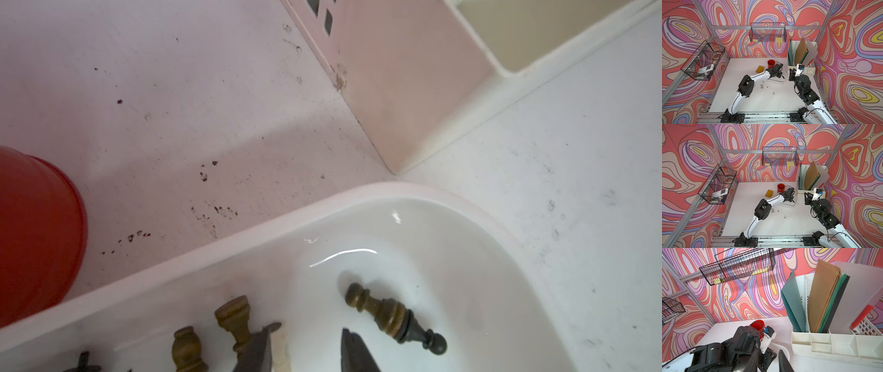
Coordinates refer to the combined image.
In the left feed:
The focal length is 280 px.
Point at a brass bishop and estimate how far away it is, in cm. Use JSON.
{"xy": [188, 369], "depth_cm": 12.4}
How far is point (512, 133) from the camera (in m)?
0.174
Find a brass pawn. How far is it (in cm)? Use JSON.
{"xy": [391, 319], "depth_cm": 13.1}
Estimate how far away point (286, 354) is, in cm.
13.6
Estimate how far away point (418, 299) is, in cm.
14.6
